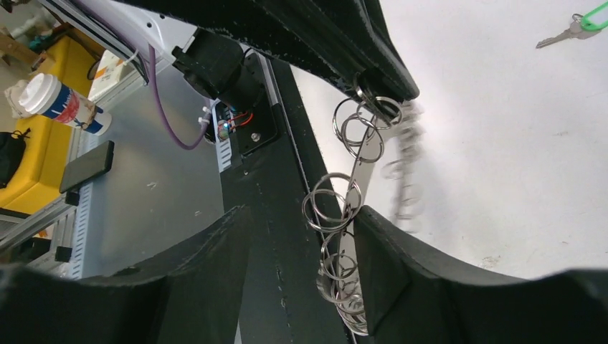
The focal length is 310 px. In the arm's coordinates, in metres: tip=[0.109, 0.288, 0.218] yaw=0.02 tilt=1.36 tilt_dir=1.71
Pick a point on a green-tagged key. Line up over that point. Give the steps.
Green-tagged key: pixel (573, 27)
Spot straight below the gripper: (399, 269)
Offset right in the picture: about 0.210 m
Offset up in the picture: about 0.229 m
Picture right, in the arm's axes = (cos(yaw), sin(yaw)) = (cos(0.02), sin(0.02)) = (1.000, 0.020)
Picture up, in the arm's axes = (-sin(yaw), cos(yaw)) = (-0.020, 1.000)
Move = offset right * picture right + offset up * picture up = 0.210 * (1.000, 0.020) + 0.229 * (-0.020, 1.000) = (0.205, 0.233) m
Target = tip + move = (0.109, 0.288) + (0.205, 0.233) = (0.314, 0.521) m
Distance to move = sqrt(0.205^2 + 0.233^2) = 0.310 m
Lined up before moving (within 0.02 m)? 0.310 >= 0.02, so no
